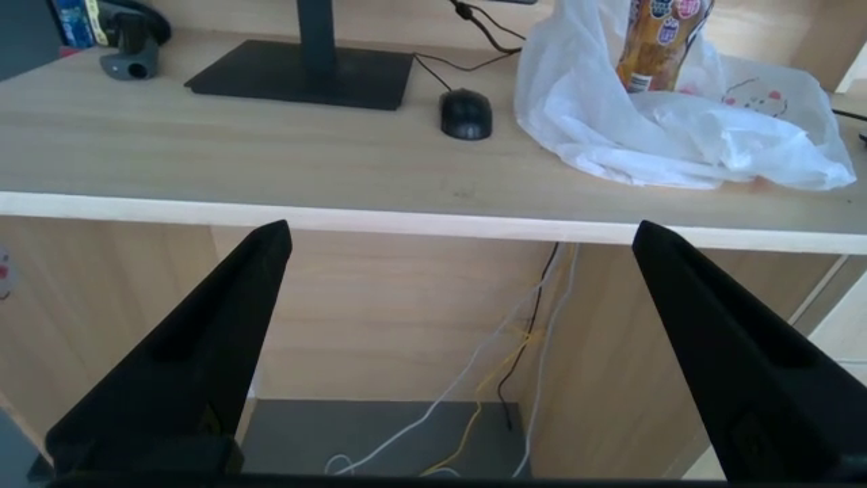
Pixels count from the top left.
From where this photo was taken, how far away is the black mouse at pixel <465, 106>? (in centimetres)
41.3 centimetres
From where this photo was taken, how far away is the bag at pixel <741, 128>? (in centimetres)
30.2 centimetres
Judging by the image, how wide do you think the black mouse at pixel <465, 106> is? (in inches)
1.9 inches
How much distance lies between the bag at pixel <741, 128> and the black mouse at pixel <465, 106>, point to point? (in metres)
0.220 metres
